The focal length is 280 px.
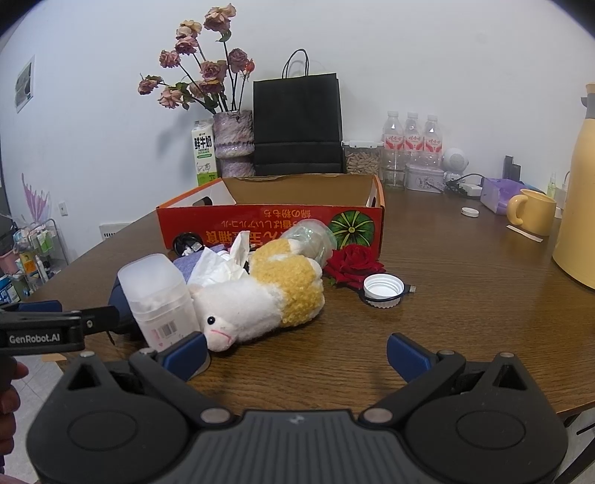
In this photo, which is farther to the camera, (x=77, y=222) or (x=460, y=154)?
(x=77, y=222)

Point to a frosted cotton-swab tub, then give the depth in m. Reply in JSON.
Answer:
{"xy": [156, 294], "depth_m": 0.161}

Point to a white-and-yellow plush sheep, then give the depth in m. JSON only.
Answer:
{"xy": [268, 294], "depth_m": 0.217}

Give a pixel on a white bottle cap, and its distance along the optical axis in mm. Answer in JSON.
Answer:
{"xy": [382, 290], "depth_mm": 267}

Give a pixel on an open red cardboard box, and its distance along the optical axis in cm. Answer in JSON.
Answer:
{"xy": [268, 222], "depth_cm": 35.8}

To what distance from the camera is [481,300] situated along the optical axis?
0.855ft

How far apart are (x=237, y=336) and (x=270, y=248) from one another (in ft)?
0.320

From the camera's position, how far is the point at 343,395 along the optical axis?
0.597 ft

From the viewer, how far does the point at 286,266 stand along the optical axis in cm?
23.3

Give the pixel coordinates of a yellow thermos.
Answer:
(579, 185)

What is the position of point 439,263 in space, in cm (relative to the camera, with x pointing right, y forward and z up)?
(19.0, 33.8, 0.7)

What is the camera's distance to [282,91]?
0.685 metres

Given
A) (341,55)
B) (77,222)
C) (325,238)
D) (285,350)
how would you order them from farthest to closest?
(77,222)
(341,55)
(325,238)
(285,350)

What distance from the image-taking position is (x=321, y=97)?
66.6 cm

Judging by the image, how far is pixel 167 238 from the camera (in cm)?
41.1

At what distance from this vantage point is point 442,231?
17.24 inches

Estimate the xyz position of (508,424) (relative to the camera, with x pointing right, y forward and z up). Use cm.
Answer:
(4.8, 4.2, -3.6)

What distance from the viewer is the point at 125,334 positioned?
246 mm

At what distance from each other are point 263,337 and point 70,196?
1.706 metres

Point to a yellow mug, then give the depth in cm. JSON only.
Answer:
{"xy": [533, 215], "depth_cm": 41.5}

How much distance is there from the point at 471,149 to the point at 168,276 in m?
0.938

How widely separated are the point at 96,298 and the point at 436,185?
0.813m

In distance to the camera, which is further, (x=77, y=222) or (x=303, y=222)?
(x=77, y=222)
